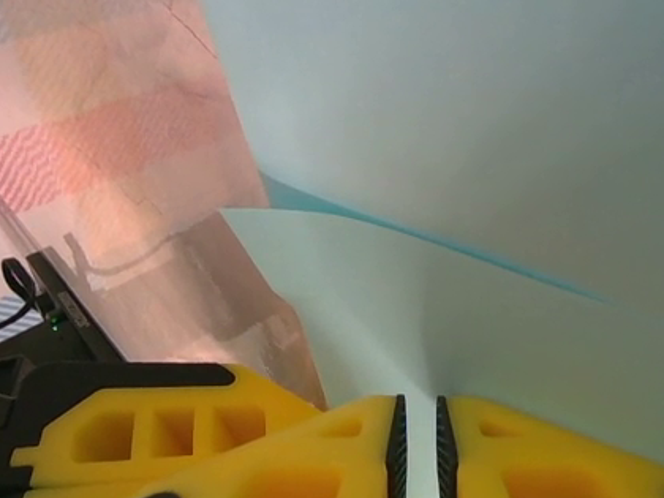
Please report the left/right offset of the sheet at (625, 48) from the gripper. About 0.016 m right.
